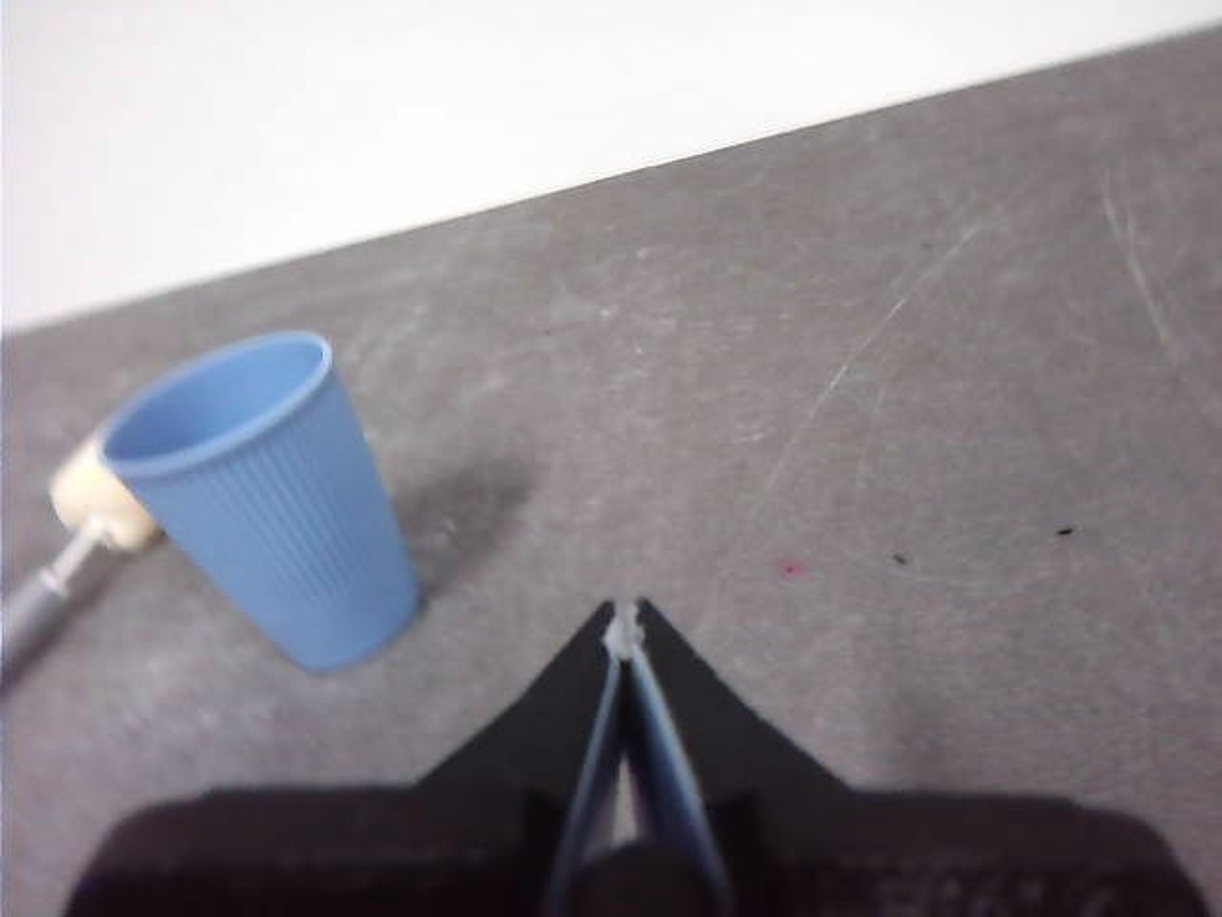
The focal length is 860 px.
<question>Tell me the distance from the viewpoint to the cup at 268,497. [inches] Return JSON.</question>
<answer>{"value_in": 10.4}</answer>
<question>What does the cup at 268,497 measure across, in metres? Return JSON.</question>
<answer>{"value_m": 0.070}</answer>
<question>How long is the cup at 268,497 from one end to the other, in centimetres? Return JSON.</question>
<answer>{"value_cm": 12.2}</answer>
